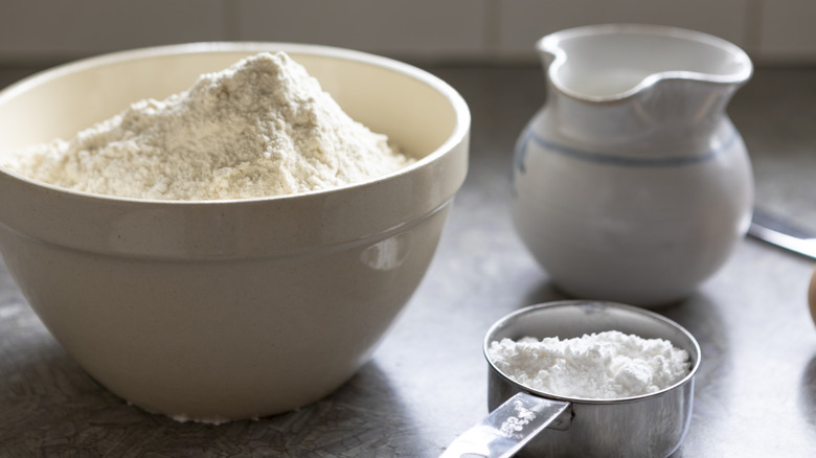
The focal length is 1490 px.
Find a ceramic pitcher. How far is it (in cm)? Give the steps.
Pixel: (633, 162)
Opposite edges: (616, 300), (650, 26)
Span in pixels = √((650 - 616)² + (300 - 26)²) = 276 px
Actual span ≈ 11.8 cm
Depth = focal length · actual span / span in pixels = 1490 · 11.8 / 276 = 63.7 cm
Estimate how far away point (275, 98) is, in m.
0.572
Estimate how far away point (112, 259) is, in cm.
52.9
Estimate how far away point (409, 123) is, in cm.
63.6
